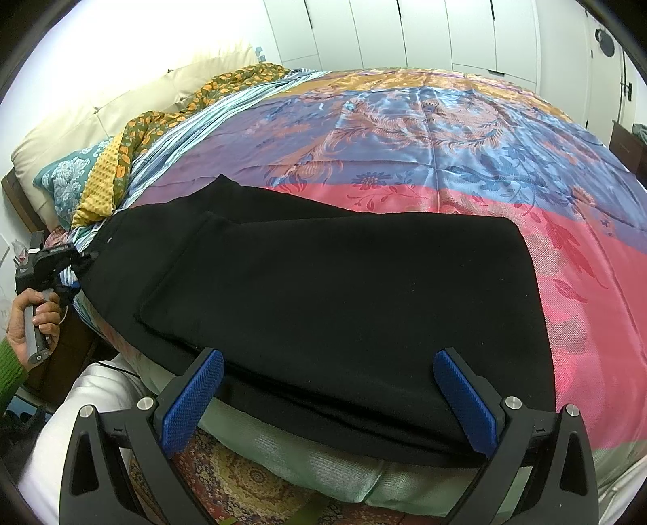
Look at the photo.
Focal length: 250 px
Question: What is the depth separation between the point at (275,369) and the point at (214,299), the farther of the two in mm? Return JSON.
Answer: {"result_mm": 48}

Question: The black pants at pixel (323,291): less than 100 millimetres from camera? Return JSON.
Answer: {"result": false}

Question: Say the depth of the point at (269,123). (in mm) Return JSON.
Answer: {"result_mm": 535}

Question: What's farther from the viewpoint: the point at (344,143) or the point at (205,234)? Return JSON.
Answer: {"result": "point at (344,143)"}

